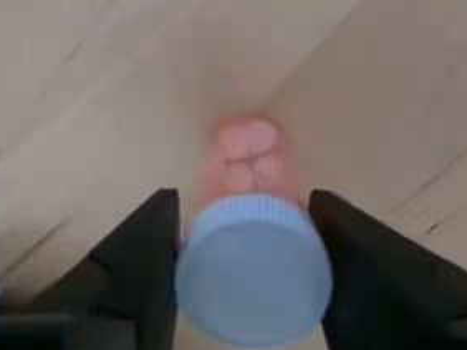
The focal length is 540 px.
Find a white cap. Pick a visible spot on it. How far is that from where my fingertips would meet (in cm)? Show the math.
Where the fingertips would meet: pixel (246, 223), depth ~ 11.0 cm
White cap: pixel (252, 282), depth ~ 8.9 cm
Forward = object depth - fingertip depth = 8.9 - 11.0 = -2.1 cm
Right of the fingertips ~ -0.1 cm
Down from the fingertips ~ 0.6 cm
Straight-line distance = sqrt(forward**2 + right**2 + down**2) = sqrt((-2.1)**2 + (-0.1)**2 + 0.6**2) = 2.2 cm
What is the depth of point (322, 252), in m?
0.088
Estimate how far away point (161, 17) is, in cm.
13.9
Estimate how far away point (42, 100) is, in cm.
15.1
